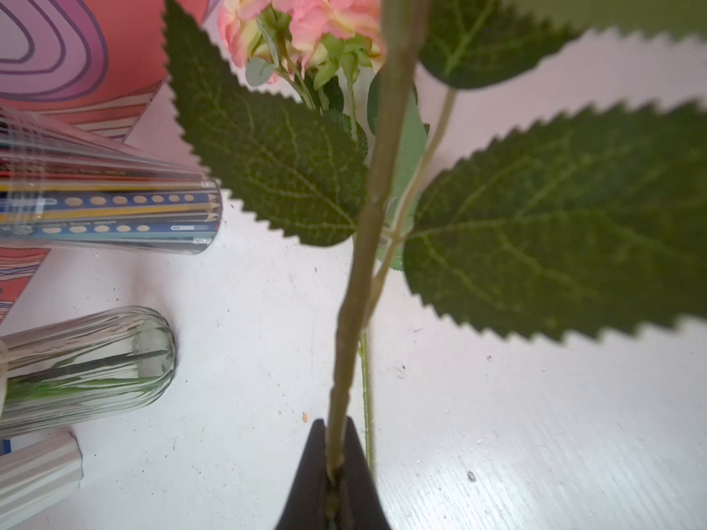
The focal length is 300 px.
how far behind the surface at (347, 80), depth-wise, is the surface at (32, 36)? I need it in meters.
0.066
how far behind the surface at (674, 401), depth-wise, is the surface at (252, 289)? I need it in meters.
0.115
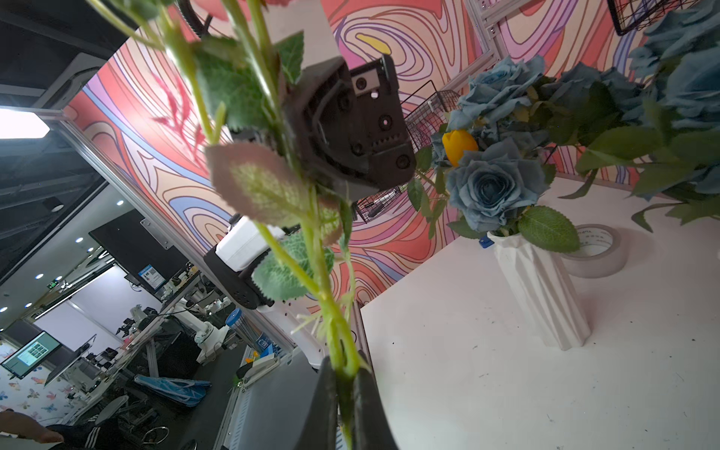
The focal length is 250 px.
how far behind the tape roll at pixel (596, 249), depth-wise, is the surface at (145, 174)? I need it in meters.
0.205
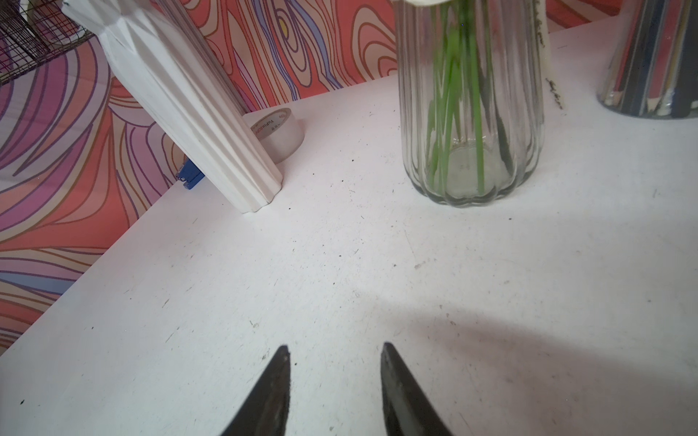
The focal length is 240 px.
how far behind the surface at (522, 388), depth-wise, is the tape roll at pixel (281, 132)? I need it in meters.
0.269
